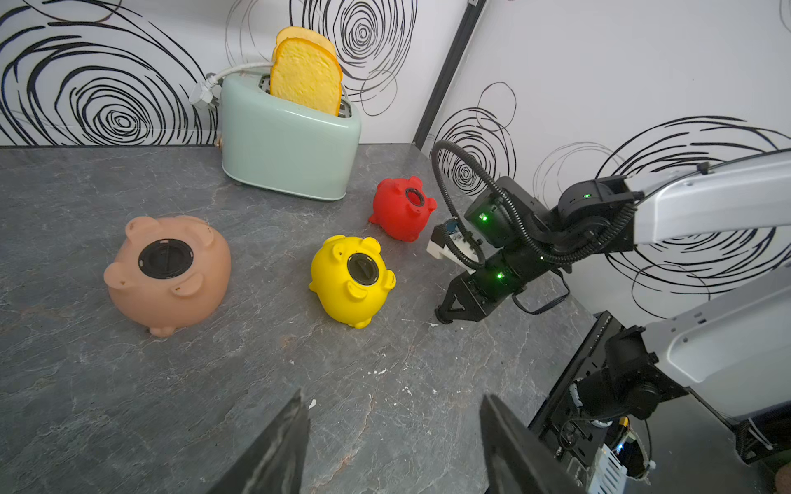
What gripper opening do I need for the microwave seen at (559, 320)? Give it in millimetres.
I'd need a view that shows the microwave, and this one doesn't.
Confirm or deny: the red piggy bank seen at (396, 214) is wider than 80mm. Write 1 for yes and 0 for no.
1
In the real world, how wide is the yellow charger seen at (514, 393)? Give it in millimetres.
This photo doesn't show any yellow charger.
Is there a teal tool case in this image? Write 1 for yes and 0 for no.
0
